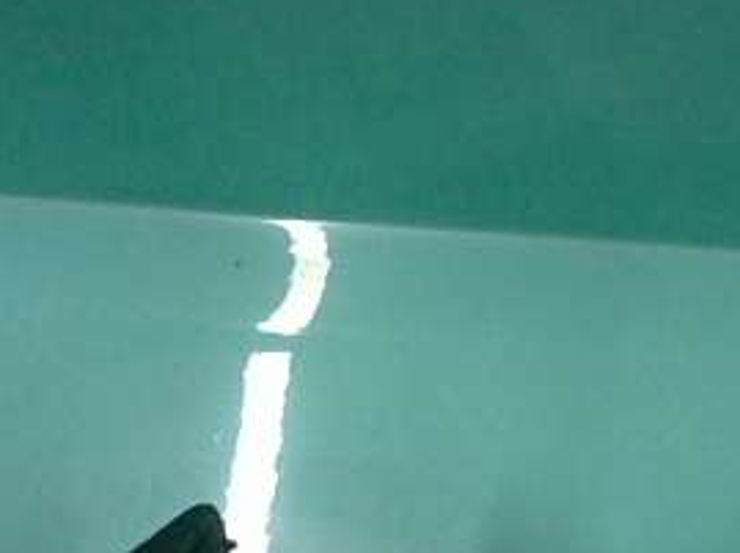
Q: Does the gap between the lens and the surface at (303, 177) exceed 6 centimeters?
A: yes
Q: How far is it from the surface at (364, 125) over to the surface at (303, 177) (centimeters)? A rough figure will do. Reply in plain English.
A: A string stretched from the surface at (364, 125) to the surface at (303, 177) would measure 2 centimeters.
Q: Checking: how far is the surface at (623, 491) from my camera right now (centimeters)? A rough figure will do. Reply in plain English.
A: From the lens, the surface at (623, 491) is about 14 centimeters away.
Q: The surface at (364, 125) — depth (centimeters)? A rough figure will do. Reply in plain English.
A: From the lens, the surface at (364, 125) is about 13 centimeters away.
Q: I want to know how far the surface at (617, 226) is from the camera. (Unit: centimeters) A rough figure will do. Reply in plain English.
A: In camera coordinates, the surface at (617, 226) has a depth of 14 centimeters.
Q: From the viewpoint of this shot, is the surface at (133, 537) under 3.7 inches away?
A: no
